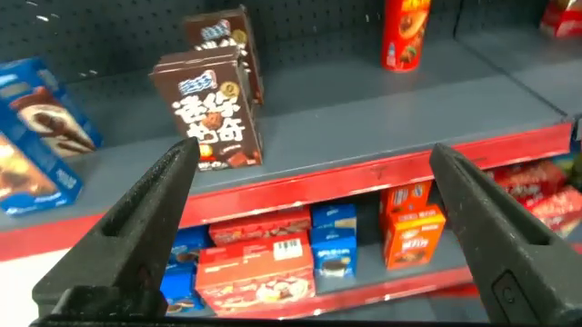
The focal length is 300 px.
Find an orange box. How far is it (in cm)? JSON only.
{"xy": [405, 198], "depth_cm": 66.6}
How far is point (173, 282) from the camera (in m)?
0.64
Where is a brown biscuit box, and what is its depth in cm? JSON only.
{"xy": [201, 81], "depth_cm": 30.7}
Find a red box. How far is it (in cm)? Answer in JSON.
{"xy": [255, 272], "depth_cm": 56.4}
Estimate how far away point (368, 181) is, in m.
0.38
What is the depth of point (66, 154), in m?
0.47
